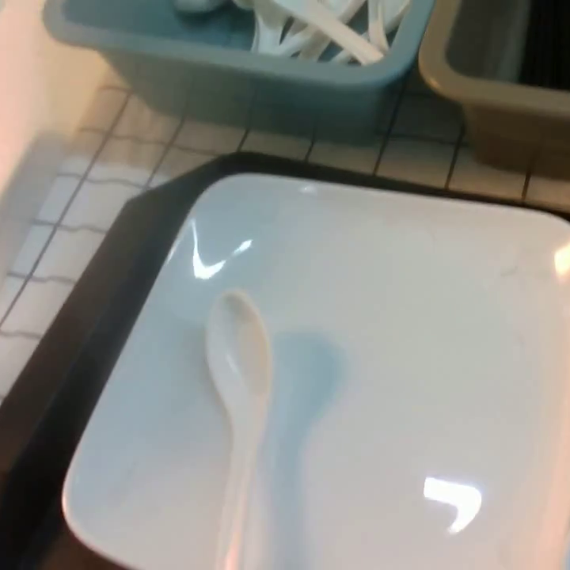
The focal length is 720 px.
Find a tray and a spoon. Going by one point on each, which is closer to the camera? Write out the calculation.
Tray: at (21, 537), depth ≈ 35.0 cm
Spoon: at (239, 357), depth ≈ 39.4 cm
Depths: 35.0 < 39.4
Answer: tray
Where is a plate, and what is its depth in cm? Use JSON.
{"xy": [422, 294], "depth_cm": 40.3}
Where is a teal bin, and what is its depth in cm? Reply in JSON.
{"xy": [176, 52], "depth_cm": 40.6}
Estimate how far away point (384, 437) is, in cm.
36.3
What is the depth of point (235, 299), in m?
0.408
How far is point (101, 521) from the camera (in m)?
0.345
